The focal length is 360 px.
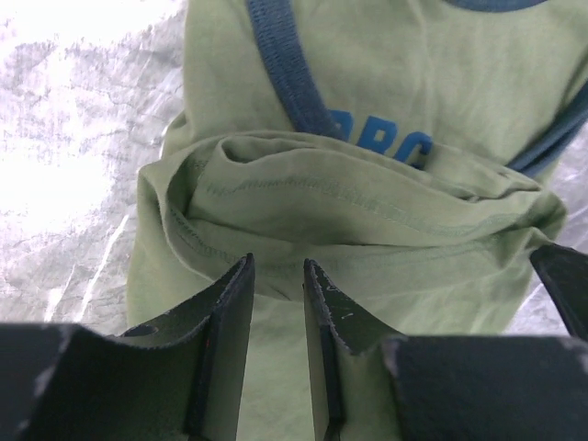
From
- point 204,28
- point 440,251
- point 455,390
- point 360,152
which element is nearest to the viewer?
point 455,390

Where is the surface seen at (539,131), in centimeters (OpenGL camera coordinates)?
(15.1, 5.6, -21.7)

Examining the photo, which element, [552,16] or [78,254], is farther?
[552,16]

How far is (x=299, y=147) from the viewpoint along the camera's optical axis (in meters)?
0.153

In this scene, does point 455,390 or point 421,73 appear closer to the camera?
point 455,390

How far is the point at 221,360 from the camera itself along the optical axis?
0.084 m

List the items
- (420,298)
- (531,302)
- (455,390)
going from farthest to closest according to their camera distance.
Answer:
1. (531,302)
2. (420,298)
3. (455,390)

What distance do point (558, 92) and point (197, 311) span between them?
0.239m

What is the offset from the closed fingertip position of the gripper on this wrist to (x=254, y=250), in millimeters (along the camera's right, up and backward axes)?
(-12, 5, -21)

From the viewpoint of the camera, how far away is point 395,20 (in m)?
0.162

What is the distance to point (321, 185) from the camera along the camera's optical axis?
166 millimetres

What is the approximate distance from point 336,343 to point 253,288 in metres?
0.076

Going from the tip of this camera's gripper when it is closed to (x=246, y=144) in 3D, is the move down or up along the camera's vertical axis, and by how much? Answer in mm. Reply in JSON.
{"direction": "up", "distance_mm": 48}

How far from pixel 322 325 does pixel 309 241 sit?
0.329ft

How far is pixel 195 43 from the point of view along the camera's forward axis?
134 mm

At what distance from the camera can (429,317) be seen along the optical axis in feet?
0.724

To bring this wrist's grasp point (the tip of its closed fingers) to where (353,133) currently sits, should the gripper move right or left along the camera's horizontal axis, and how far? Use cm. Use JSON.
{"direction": "right", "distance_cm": 3.6}

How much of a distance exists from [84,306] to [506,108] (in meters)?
0.252

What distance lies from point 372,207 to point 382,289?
0.042 metres

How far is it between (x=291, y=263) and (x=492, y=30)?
0.158 meters

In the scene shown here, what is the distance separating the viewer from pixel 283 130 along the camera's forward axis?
0.521 ft

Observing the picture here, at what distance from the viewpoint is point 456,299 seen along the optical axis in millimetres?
225

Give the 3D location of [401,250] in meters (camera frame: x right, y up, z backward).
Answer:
(0.054, -0.014, -0.179)

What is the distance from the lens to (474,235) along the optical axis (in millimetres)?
195

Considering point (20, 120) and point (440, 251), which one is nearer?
point (20, 120)

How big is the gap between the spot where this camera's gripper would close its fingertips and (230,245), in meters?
0.029

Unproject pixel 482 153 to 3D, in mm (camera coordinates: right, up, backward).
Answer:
(110, 40, -207)
